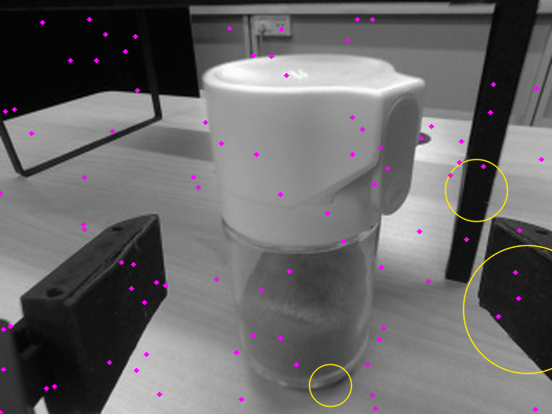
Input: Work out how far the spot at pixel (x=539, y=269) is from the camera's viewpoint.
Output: About 7.7cm.
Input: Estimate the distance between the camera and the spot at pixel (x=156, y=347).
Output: About 18.8cm.
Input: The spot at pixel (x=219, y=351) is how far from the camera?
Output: About 18.4cm from the camera.
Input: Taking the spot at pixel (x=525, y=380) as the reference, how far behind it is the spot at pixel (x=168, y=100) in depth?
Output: Depth difference is 43.3cm.
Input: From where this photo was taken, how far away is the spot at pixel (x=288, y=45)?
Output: Depth: 149.1cm.
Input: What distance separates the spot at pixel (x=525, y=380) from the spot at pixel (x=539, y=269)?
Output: approx 11.9cm
